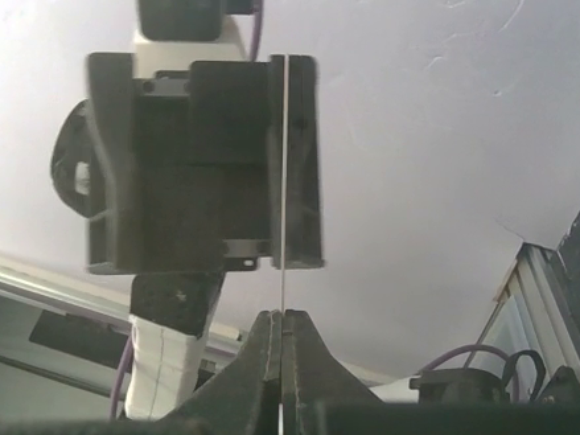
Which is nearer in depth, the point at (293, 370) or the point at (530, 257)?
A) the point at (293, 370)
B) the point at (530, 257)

A)

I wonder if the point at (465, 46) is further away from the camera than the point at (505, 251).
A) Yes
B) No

B)

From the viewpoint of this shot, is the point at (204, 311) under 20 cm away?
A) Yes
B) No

B)

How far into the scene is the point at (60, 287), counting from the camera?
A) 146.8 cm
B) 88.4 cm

B)

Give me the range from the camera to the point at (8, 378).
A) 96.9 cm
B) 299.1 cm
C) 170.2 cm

B)

